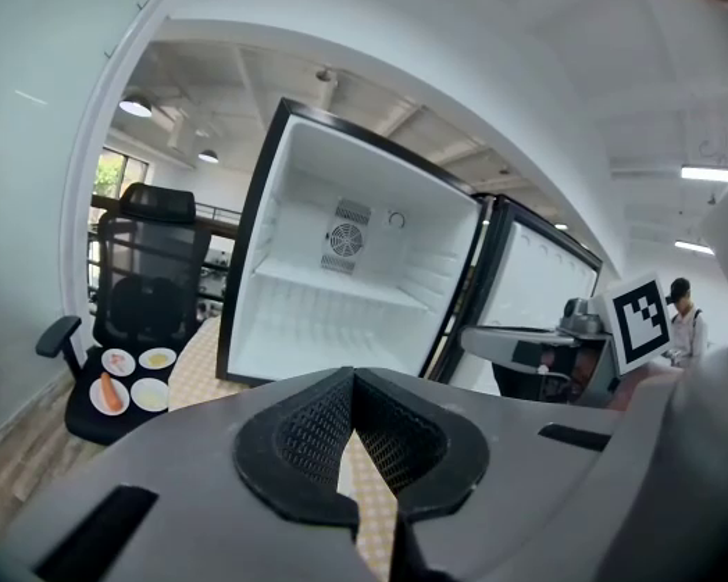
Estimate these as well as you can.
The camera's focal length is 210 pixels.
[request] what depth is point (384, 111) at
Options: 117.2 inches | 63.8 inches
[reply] 117.2 inches
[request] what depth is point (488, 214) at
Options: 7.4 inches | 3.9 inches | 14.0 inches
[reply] 14.0 inches
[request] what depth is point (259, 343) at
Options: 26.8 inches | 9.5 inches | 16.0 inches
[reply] 16.0 inches
